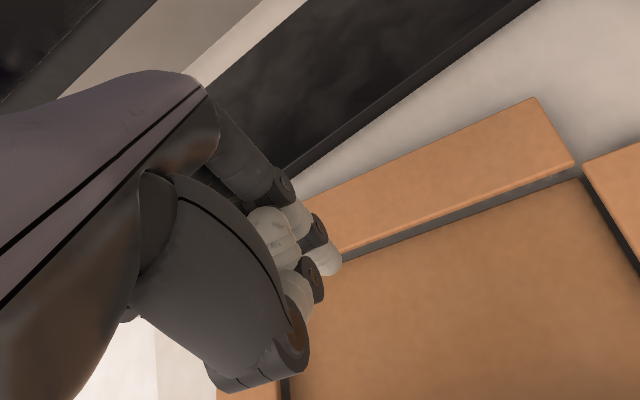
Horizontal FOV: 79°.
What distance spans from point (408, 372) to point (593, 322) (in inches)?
3.68

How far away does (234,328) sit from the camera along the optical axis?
0.08m

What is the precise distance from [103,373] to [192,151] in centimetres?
37.1

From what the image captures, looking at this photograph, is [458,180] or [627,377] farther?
[458,180]

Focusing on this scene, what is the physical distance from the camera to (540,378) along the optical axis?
18.4cm

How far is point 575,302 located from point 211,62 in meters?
0.45

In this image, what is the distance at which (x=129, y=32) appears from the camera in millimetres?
1189

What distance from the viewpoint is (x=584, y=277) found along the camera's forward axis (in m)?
0.19

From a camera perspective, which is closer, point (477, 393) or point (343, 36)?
point (477, 393)

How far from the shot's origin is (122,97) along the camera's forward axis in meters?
0.08

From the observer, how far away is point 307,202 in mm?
285

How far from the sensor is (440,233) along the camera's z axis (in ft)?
0.78

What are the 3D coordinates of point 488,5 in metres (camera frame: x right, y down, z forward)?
(0.120, -0.138, 0.278)

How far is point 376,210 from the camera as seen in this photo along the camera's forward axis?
0.25 m

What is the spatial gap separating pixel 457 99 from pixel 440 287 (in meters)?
0.14

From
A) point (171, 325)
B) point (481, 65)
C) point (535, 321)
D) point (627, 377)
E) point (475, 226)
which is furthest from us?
point (481, 65)

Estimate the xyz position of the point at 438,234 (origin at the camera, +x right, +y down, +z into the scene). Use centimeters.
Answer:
(7.2, 2.1, 23.9)

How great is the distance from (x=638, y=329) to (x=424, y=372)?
0.10 metres

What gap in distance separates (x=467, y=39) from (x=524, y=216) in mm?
140

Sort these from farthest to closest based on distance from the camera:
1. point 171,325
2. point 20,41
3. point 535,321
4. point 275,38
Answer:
point 275,38
point 20,41
point 535,321
point 171,325

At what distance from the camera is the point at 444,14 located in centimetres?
29.7

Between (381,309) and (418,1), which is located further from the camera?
(418,1)

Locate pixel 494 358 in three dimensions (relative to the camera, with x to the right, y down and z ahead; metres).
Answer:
(0.088, 0.080, 0.197)
